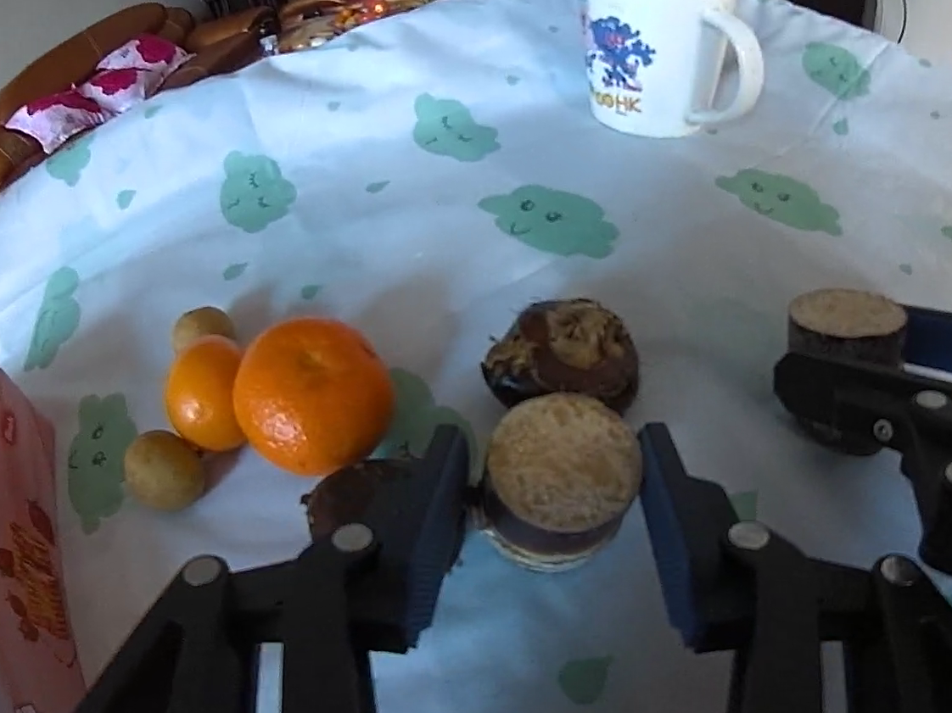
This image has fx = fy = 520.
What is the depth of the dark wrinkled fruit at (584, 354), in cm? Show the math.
Physical span ≈ 4.3 cm
Edges: (490, 349), (638, 358)
Span in the image = √((638 - 490)² + (358 - 349)²) = 148 px
Distance from the camera = focal length × physical span / span in the image = 520 × 4.3 / 148 = 15.1 cm
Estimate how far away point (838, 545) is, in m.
0.119
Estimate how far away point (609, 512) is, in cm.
10.1
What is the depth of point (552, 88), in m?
0.322
